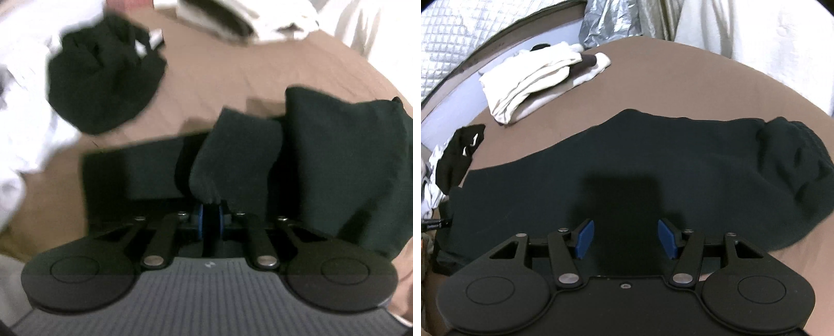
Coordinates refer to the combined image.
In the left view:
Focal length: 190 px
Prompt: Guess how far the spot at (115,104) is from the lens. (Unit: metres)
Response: 0.199

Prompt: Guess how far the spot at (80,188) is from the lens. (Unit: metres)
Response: 0.169

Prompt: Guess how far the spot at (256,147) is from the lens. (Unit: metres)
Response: 0.165

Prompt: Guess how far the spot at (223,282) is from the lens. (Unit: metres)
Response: 0.056

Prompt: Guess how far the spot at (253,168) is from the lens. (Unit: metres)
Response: 0.164

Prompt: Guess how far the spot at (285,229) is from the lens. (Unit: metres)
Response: 0.086

